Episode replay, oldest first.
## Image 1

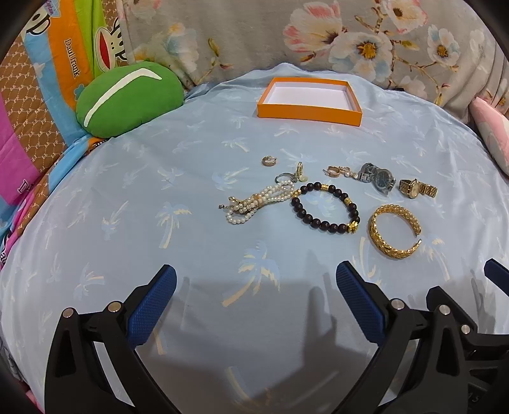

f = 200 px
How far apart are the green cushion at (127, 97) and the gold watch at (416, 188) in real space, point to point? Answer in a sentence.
Between the green cushion at (127, 97) and the gold watch at (416, 188), the distance is 66.5 cm.
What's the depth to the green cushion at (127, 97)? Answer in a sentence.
From the lens, the green cushion at (127, 97) is about 40.4 cm away.
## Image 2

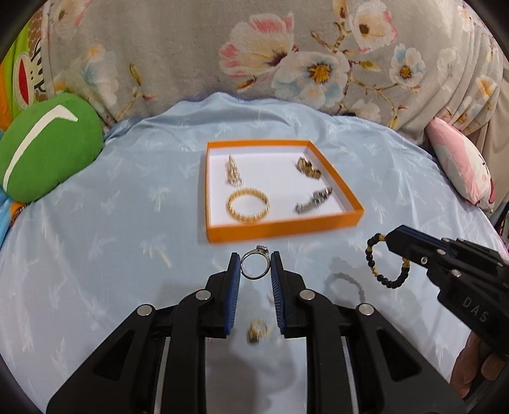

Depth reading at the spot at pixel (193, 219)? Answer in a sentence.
The spot at pixel (193, 219) lies at roughly 24.9 cm from the camera.
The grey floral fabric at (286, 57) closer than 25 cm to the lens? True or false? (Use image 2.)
False.
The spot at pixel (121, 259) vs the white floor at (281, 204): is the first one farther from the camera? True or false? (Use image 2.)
False.
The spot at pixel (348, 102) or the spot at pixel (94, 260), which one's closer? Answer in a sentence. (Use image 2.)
Measured from the camera, the closer of the spot at pixel (94, 260) and the spot at pixel (348, 102) is the spot at pixel (94, 260).
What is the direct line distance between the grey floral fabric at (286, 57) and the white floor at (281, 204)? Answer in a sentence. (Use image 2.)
The vector from the grey floral fabric at (286, 57) to the white floor at (281, 204) has a length of 38.3 cm.
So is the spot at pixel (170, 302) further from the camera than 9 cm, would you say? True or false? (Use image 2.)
True.
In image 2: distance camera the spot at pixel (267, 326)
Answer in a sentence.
In camera coordinates, the spot at pixel (267, 326) has a depth of 15.8 cm.
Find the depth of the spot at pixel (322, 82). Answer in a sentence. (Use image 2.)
The spot at pixel (322, 82) has a depth from the camera of 43.4 cm.
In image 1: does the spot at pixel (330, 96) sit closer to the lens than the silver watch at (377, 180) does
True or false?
False.
